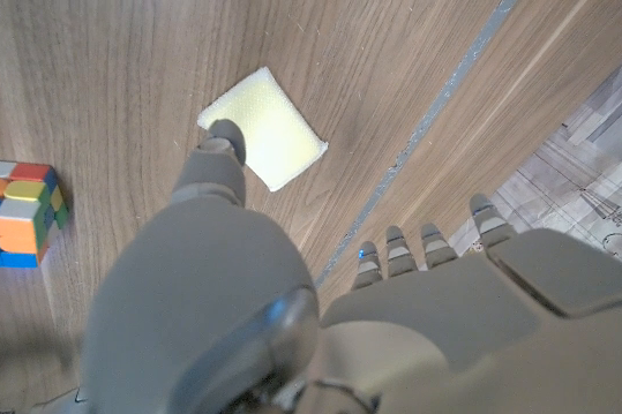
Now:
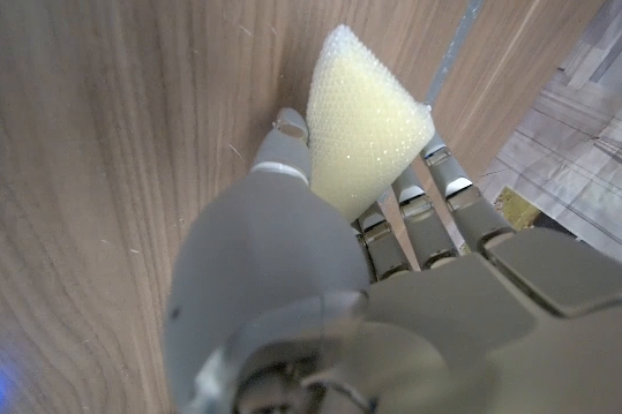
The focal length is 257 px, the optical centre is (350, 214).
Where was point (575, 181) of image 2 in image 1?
[559, 224]
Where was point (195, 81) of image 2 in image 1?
[260, 51]
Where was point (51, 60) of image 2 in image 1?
[187, 17]
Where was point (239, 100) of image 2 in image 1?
[285, 72]
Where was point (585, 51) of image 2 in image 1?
[587, 114]
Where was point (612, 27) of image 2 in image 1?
[613, 98]
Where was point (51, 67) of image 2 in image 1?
[185, 21]
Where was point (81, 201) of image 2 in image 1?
[171, 108]
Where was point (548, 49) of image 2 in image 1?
[550, 103]
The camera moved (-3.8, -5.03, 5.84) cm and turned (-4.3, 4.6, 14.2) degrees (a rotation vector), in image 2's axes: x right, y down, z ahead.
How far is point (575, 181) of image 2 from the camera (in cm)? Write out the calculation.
Match in image 1: (559, 224)
Lens distortion: small
Without the rotation = (559, 224) rotated by (4.3, -4.6, -14.2) degrees = (522, 158)
Disparity in x = 522 − 575 = -53 px
Pixels from centre = 522 − 350 = 172 px
Depth = (focal length × move right − pixels from centre × move ahead) / disparity = (257 × (-3.8) − 172 × 5.84) / (-53) = (-976.6 − 1004.48) / (-53) = -1981.08 / (-53) = 37.4 cm
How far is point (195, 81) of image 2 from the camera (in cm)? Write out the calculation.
Match in image 1: (260, 51)
Lens distortion: small, but non-square pixels can throw off triangulation
Depth ≈ 14.0 cm
